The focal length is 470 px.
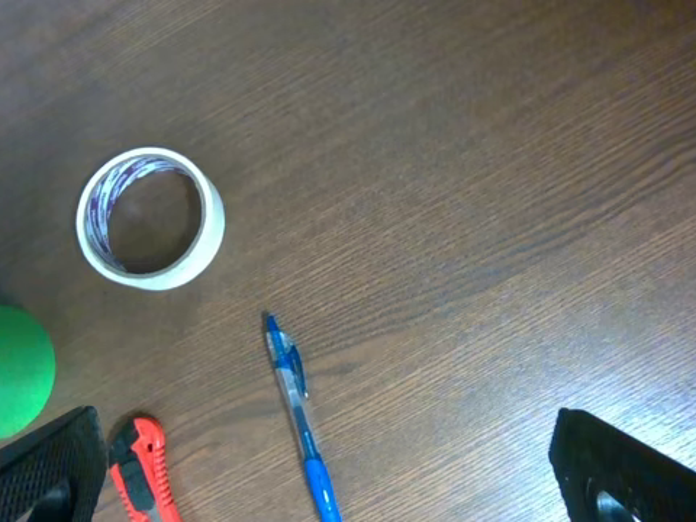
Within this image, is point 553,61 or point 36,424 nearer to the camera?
point 36,424

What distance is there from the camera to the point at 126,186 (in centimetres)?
32.2

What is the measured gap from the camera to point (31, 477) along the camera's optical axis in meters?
0.070

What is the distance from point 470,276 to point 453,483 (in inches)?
4.89

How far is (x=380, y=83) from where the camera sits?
326 millimetres

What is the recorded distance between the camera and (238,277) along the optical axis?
307 mm

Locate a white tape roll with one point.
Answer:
[163,268]

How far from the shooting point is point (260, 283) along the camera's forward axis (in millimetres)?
306

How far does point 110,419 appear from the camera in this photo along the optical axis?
0.969 ft

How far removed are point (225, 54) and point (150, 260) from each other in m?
0.158

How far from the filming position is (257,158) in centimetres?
32.1

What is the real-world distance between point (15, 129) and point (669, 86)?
0.459m

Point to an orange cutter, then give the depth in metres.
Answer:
[141, 471], 0.278 metres

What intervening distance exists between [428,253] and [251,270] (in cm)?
11.5

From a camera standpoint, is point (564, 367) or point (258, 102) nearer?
point (564, 367)

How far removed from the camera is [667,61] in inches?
12.50

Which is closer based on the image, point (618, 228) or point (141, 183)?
point (618, 228)

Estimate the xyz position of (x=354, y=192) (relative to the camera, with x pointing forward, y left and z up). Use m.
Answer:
(0.313, -0.004, 0.046)

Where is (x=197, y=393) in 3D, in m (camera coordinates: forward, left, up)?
(0.295, 0.095, -0.084)

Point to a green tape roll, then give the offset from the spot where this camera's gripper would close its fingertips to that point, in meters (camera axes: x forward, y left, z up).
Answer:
[18,384], offset (0.175, 0.192, -0.039)

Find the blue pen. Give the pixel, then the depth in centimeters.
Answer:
[293, 399], 28.7 centimeters
